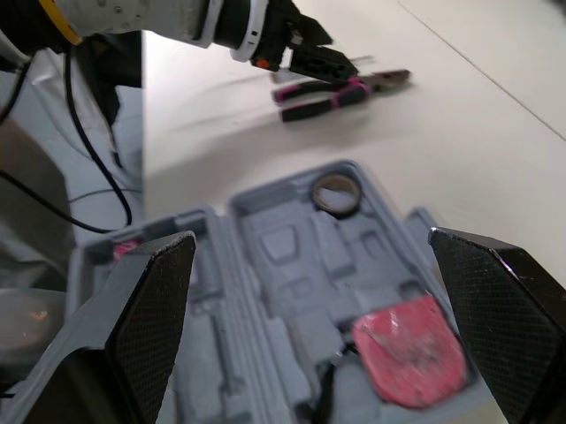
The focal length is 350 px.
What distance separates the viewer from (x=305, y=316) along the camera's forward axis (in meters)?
0.233

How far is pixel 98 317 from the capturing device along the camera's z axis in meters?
0.058

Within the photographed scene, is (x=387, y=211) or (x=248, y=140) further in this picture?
(x=248, y=140)

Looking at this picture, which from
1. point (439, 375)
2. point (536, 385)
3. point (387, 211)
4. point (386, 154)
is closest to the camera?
point (536, 385)

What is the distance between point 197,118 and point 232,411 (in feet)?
1.025

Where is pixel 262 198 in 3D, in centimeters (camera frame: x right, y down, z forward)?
(-1.9, -1.3, 29.9)

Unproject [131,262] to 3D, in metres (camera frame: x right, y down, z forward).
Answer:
(-0.032, 0.010, 0.071)

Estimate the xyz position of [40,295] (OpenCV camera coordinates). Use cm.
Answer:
(-26.2, 8.8, 36.9)

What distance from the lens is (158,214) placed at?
0.320 metres

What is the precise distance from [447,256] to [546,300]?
3.3cm

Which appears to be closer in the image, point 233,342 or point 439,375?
point 439,375

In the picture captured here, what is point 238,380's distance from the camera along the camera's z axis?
0.209m

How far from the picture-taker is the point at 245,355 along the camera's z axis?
0.212 meters

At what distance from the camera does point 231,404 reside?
0.666 ft

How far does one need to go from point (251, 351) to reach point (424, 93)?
0.323m

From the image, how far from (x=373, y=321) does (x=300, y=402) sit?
0.213 feet

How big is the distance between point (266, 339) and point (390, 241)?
0.376ft

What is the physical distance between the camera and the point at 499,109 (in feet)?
1.144

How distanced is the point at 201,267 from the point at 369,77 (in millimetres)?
277

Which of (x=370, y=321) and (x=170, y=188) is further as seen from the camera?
(x=170, y=188)

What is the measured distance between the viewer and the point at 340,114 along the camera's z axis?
14.70 inches

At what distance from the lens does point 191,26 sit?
288 millimetres

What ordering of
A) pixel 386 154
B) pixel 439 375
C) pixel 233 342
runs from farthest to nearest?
pixel 386 154 > pixel 233 342 > pixel 439 375
